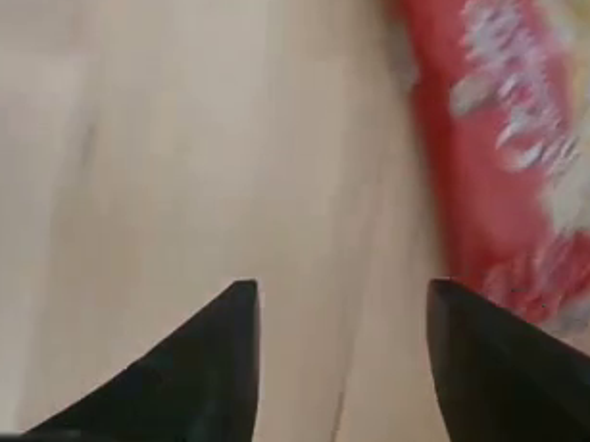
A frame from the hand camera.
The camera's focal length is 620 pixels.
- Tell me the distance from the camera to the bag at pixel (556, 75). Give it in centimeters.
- 19.7 cm
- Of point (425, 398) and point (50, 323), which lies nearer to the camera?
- point (50, 323)
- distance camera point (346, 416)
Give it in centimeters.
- 19.5 cm
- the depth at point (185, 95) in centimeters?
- 16.5 cm
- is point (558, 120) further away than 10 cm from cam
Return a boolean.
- true
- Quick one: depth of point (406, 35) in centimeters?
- 18.7 cm
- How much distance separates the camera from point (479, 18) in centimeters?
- 18.6 cm
